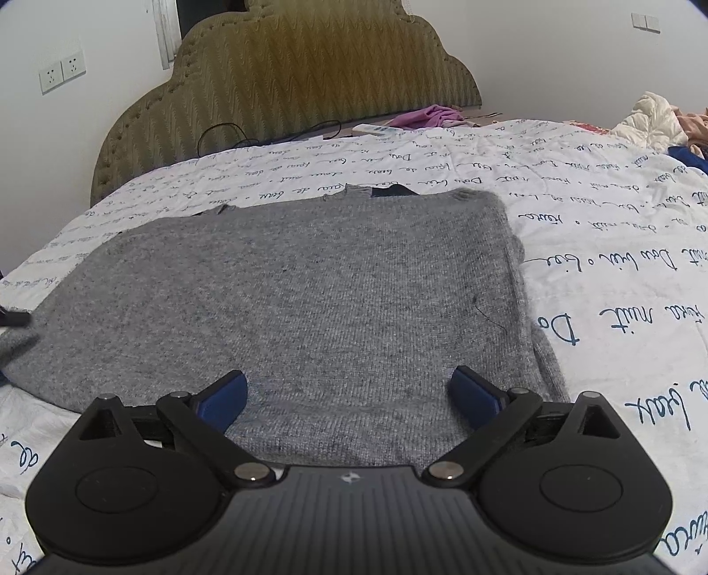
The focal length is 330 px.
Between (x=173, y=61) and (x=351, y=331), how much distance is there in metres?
1.21

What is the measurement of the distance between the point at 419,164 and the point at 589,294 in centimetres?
33.3

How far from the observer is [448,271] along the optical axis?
197mm

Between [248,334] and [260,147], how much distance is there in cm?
64.5

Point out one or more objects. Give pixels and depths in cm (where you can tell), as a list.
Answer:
- olive padded headboard [288, 85]: 105.2 cm
- grey knit sweater [309, 282]
- purple garment [429, 116]: 87.7 cm
- white remote [377, 129]

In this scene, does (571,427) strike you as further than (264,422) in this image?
No

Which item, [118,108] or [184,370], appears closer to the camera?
[184,370]

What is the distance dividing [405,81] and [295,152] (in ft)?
3.81

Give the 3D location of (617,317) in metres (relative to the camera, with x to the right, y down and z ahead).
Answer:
(0.155, 0.012, 0.145)

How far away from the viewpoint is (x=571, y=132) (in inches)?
17.76

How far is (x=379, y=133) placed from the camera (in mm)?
859

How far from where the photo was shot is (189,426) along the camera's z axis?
6.6 cm

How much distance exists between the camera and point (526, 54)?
134.2cm

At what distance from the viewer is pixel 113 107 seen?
73.7 cm

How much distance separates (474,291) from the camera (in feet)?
0.58

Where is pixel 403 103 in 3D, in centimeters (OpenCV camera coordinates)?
(26.3, -95.0, 141.7)

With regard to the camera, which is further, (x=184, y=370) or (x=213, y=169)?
(x=213, y=169)

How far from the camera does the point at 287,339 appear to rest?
0.564 feet
